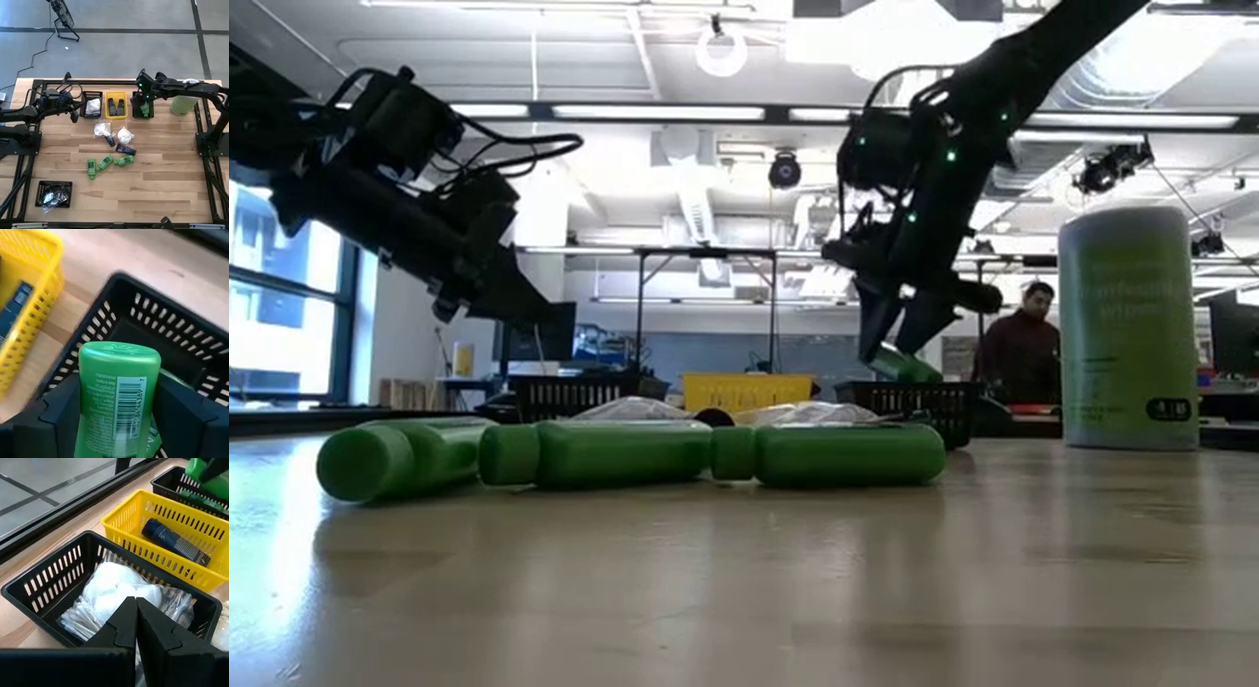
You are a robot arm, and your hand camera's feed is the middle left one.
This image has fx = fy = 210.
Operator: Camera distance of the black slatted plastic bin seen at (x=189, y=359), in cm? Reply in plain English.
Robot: The range from the camera to the black slatted plastic bin seen at (x=189, y=359) is 17.5 centimeters.
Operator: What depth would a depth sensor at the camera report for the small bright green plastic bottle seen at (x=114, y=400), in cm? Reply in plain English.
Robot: The small bright green plastic bottle seen at (x=114, y=400) appears at a camera distance of 8.4 centimeters.
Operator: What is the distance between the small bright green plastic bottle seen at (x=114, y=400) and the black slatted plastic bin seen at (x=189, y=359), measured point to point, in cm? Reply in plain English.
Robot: The small bright green plastic bottle seen at (x=114, y=400) and the black slatted plastic bin seen at (x=189, y=359) are 11.1 centimeters apart.
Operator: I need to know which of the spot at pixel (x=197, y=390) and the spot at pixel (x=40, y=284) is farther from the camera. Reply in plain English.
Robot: When the spot at pixel (x=197, y=390) and the spot at pixel (x=40, y=284) are compared by camera distance, the farther is the spot at pixel (x=197, y=390).
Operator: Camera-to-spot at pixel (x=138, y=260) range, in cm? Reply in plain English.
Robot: The camera is separated from the spot at pixel (x=138, y=260) by 19.0 centimeters.
